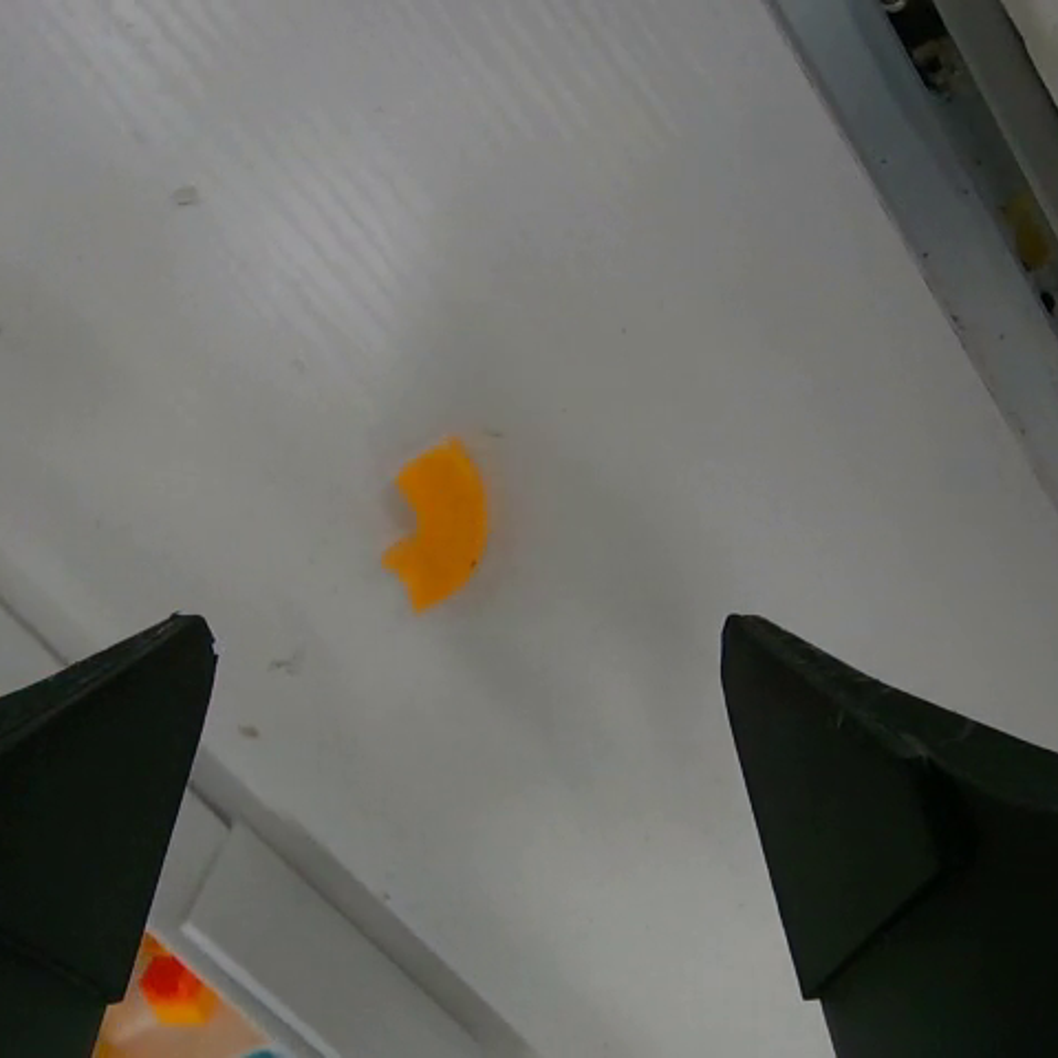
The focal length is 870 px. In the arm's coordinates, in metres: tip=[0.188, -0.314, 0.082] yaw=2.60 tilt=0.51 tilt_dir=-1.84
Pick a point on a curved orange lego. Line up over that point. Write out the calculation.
Curved orange lego: at (439, 483)
Going straight down, the gripper lands at: (507, 507)
Offset right in the image ≈ -0.016 m
Offset up in the image ≈ 0.007 m
Image right, in the arm's axes = (cos(yaw), sin(yaw)) = (cos(2.60), sin(2.60)) = (-0.857, 0.516)
Image up, in the arm's axes = (-sin(yaw), cos(yaw)) = (-0.516, -0.857)
Move = offset right × image right + offset up × image up = -0.016 × (-0.857, 0.516) + 0.007 × (-0.516, -0.857) = (0.010, -0.014) m
Goal = tip + move = (0.188, -0.314) + (0.010, -0.014) = (0.198, -0.328) m
Length of the move = √(0.010² + (-0.014)²) = 0.017 m
Lined up to begin with (within 0.02 m)? 0.017 < 0.02, so yes
